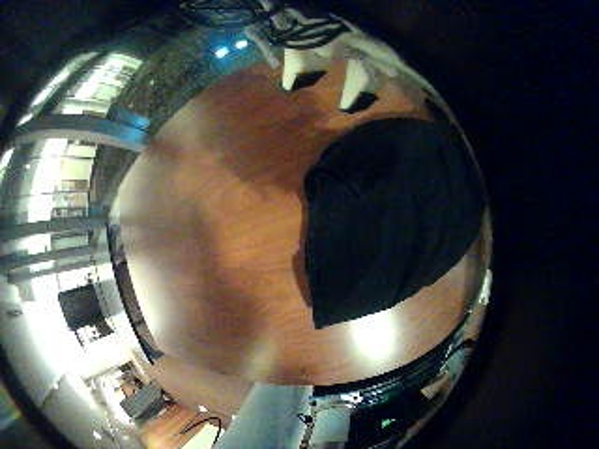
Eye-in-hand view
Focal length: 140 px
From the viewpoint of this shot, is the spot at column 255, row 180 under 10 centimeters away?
no
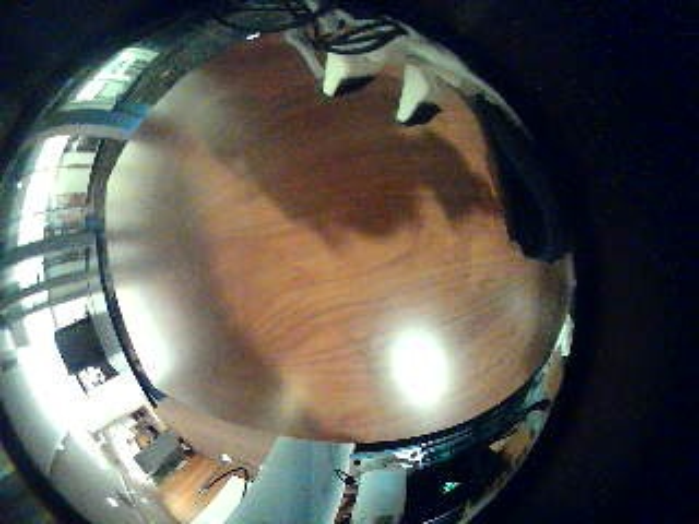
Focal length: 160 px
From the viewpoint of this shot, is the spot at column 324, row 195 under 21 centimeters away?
yes
